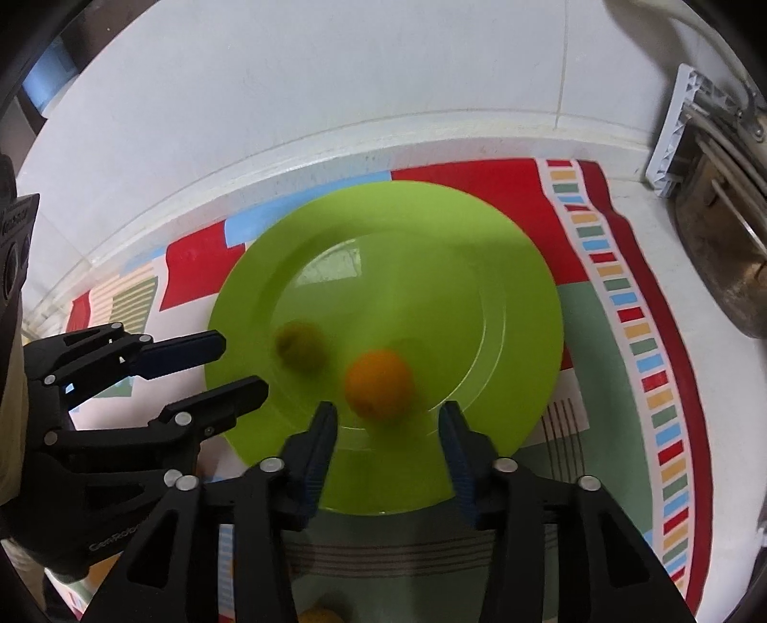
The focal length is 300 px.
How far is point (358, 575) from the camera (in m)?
0.113
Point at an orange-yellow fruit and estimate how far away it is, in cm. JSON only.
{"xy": [379, 388], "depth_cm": 13.3}
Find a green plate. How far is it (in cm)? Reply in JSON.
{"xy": [416, 269], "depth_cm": 18.3}
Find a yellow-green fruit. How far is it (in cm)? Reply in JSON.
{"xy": [299, 342], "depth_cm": 17.0}
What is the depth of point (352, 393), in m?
0.137
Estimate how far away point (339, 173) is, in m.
0.216
